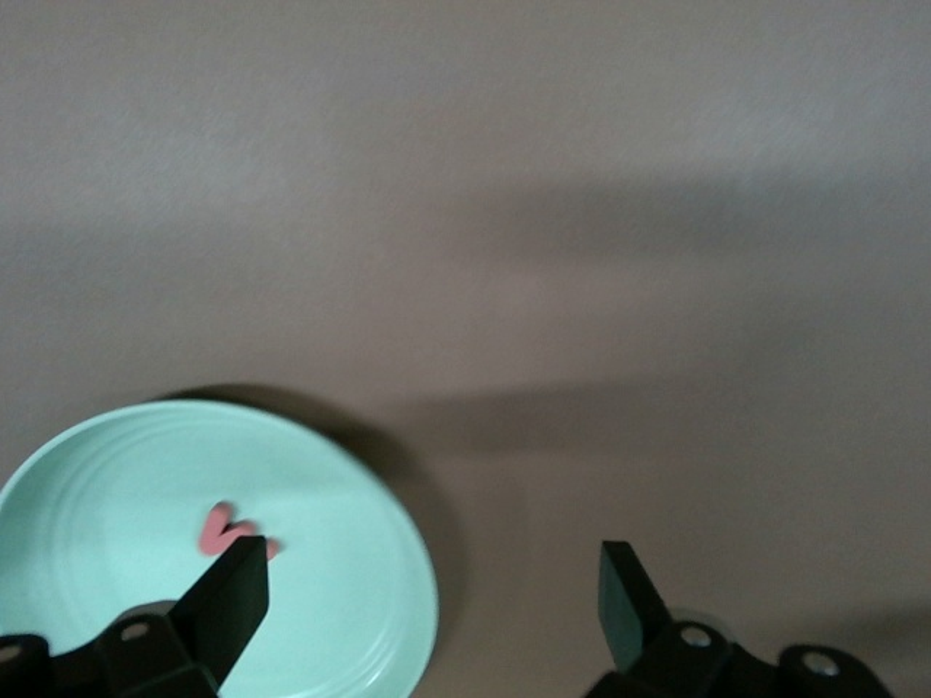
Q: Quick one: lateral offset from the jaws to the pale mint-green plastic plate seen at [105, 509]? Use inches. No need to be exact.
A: 6 inches to the left
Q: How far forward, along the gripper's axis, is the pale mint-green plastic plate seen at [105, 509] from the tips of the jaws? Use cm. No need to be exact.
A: Around 10 centimetres
